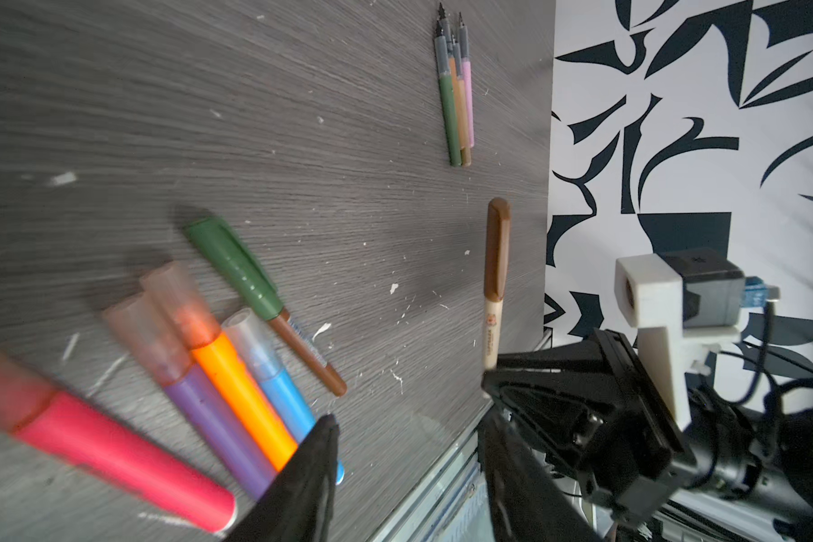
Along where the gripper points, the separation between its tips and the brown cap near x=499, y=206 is 9.9 cm.
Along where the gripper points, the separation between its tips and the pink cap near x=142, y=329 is 3.6 cm.
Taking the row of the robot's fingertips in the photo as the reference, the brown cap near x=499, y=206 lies above it.
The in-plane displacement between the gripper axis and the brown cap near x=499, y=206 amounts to 5.1 cm right and 3.7 cm up.
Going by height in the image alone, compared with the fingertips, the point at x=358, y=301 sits higher.
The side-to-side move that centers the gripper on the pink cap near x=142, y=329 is 10.5 cm left.
